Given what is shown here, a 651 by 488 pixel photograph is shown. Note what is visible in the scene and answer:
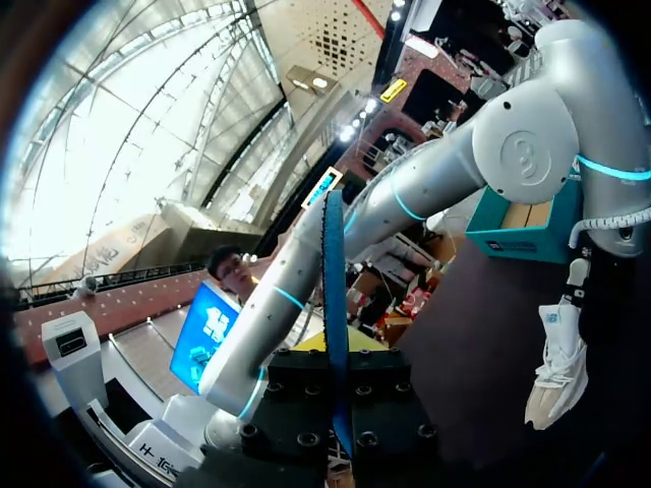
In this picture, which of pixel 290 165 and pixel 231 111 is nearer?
pixel 231 111

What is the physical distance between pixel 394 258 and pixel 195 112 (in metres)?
4.857

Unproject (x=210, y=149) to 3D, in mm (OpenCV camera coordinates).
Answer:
(-3189, -2450, 4108)

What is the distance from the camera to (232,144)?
15.329 ft

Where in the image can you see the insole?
[334, 305]

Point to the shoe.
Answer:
[557,377]

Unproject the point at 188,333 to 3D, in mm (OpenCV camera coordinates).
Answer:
(-1123, 620, 1202)

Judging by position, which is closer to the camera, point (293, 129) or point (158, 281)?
point (158, 281)

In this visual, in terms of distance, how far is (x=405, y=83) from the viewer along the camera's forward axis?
14.373ft

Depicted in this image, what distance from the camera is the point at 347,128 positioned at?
239.25 inches

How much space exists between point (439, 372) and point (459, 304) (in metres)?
0.258

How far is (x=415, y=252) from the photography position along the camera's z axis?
2.412 metres

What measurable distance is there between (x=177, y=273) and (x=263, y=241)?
357.5 centimetres

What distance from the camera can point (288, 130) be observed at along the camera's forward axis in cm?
579.8

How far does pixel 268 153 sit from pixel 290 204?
194.3cm

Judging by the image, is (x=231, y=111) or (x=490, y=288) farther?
(x=231, y=111)

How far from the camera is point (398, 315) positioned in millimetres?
2057

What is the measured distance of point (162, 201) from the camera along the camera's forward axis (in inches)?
143.46

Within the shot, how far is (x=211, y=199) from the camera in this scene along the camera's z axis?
502.7 centimetres
